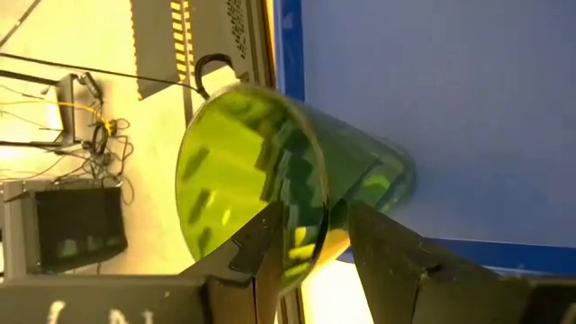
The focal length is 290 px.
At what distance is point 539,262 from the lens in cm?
17.7

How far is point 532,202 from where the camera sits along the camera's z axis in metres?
0.190

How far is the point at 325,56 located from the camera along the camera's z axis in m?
0.271

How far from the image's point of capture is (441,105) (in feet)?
0.718

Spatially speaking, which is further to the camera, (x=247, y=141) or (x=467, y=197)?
(x=467, y=197)

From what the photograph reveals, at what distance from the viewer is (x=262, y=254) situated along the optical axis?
66mm

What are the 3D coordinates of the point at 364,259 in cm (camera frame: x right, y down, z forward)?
(2.2, 2.9, 8.9)

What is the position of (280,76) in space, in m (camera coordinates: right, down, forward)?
(-0.010, -0.084, 0.274)

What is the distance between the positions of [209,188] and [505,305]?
13.5cm

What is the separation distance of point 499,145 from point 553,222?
2.28 inches

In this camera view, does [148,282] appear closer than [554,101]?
Yes

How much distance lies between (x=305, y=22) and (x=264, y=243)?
0.265m

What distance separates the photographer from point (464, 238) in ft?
0.692

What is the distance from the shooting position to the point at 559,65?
18.2 centimetres

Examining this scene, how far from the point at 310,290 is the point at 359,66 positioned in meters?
0.215

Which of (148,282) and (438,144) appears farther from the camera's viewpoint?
(438,144)

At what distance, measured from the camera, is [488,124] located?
7.99 inches

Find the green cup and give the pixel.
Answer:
[270, 180]
